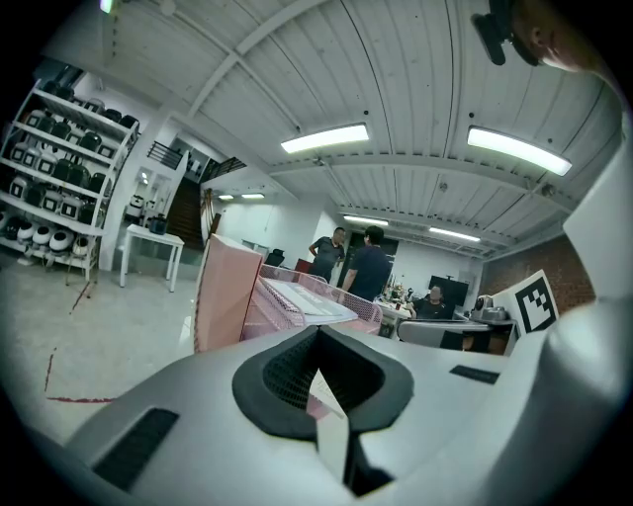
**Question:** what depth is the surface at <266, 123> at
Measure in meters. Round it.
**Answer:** 1.79 m.

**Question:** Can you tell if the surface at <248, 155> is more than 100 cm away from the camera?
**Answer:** Yes.

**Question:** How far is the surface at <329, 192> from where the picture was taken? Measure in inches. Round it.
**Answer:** 142 in.

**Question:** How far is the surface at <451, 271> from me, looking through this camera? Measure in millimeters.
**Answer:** 3597 mm.

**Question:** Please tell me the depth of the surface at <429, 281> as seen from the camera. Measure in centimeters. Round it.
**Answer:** 384 cm.

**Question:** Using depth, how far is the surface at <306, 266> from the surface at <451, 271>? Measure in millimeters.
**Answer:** 4308 mm.

